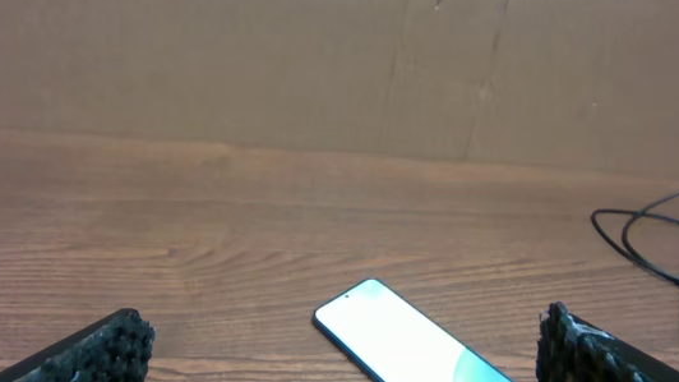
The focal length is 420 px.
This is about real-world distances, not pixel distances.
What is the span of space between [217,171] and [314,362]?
0.309m

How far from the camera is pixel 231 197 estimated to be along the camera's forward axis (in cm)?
48.3

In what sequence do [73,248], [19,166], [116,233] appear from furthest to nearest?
[19,166]
[116,233]
[73,248]

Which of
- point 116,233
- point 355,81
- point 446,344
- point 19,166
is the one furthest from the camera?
point 355,81

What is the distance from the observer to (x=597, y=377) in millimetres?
74

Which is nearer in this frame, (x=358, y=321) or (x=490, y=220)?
(x=358, y=321)

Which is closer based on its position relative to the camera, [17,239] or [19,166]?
[17,239]

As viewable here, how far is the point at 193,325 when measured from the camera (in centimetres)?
31.7

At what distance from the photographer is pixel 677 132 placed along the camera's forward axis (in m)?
0.689

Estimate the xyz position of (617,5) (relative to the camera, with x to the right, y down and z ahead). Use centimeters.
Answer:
(40.1, -26.8, 58.0)

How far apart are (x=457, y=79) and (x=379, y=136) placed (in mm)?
141

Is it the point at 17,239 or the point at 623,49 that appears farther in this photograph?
the point at 623,49

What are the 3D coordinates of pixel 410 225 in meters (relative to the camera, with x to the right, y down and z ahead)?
(0.081, 0.039, 0.476)

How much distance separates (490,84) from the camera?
0.617 meters

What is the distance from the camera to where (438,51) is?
58.5 centimetres

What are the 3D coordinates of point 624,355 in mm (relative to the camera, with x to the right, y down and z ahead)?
(48, 28, 68)

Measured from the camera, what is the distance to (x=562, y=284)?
414mm

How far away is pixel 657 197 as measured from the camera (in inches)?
25.01

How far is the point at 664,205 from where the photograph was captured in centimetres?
61.4

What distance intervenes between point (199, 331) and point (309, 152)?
1.150 feet

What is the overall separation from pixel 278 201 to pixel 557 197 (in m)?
0.397

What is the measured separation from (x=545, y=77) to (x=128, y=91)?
0.606 meters

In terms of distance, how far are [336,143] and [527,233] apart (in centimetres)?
29.7
